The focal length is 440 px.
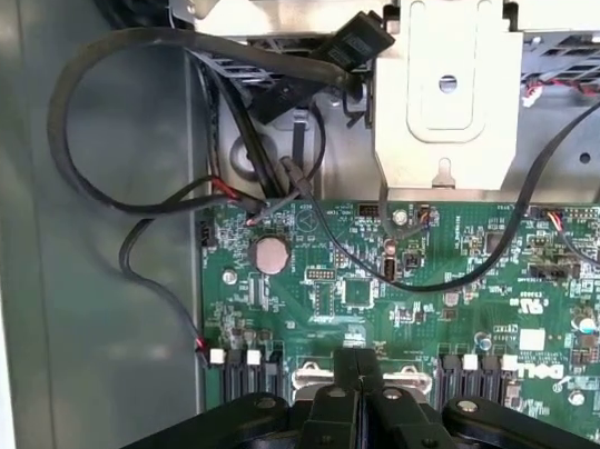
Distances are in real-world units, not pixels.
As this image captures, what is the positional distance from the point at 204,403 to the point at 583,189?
0.825 feet

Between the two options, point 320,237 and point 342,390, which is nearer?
point 342,390

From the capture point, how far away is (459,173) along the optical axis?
0.15 m

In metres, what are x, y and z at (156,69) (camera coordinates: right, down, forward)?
(-0.066, -0.071, 0.206)

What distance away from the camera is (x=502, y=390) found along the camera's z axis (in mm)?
233

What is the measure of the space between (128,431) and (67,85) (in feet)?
0.45

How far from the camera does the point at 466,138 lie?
0.15m

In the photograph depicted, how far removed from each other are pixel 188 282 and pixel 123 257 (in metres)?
0.08

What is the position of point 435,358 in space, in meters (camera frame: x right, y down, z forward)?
(0.077, 0.076, 0.241)

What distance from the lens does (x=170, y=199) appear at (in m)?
0.18

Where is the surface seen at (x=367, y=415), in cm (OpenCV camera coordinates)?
(1.7, 4.9, 10.9)

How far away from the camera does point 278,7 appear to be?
15.7 cm

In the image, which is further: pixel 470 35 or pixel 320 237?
pixel 320 237

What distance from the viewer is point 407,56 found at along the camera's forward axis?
151mm

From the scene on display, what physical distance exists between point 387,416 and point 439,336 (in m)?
0.16

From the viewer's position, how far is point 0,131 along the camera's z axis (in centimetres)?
11.6

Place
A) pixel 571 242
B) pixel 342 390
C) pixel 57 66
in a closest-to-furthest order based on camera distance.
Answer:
1. pixel 342 390
2. pixel 57 66
3. pixel 571 242

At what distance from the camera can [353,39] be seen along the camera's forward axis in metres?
0.15

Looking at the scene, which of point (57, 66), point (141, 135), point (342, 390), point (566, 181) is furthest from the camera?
point (566, 181)

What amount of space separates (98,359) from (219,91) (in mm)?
151

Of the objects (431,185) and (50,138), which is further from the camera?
(431,185)

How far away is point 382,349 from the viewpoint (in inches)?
9.65

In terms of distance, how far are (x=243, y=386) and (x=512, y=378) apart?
0.15m
